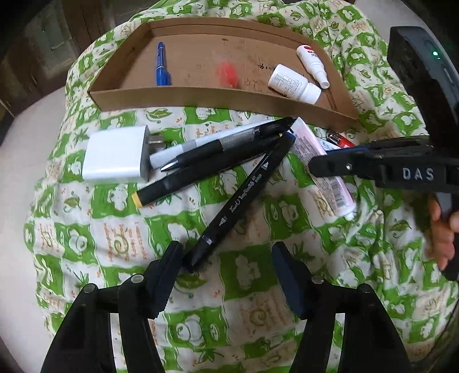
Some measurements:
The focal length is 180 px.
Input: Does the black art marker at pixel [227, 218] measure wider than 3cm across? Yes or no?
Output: no
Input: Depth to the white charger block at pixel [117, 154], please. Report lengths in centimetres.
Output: It's about 11.5cm away.
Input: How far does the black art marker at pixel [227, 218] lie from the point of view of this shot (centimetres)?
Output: It's about 12.0cm away.
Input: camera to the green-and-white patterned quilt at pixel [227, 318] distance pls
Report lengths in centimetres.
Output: 10.9cm from the camera.
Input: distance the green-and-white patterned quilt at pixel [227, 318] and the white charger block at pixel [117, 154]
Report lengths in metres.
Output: Estimated: 0.150m.
